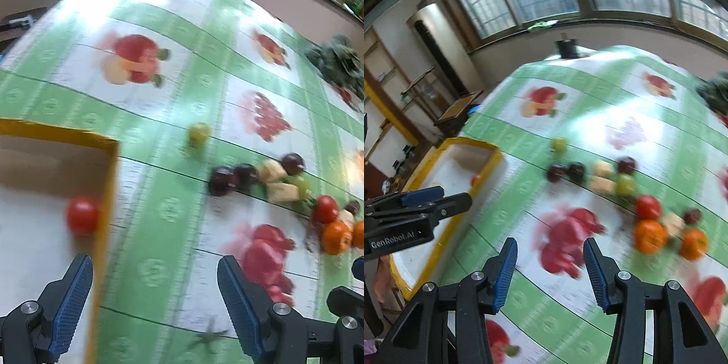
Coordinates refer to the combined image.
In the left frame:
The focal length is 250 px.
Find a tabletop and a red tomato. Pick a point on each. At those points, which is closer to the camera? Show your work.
Tabletop: pixel (170, 211), depth: about 22.2 cm
Red tomato: pixel (84, 214), depth: about 18.2 cm
Comparison: 18.2 < 22.2
Closer to the camera: red tomato
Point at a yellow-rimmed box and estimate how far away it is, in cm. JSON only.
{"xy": [24, 127], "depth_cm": 18.9}
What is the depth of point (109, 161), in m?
0.21
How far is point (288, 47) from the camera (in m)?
0.40
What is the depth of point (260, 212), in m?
0.23
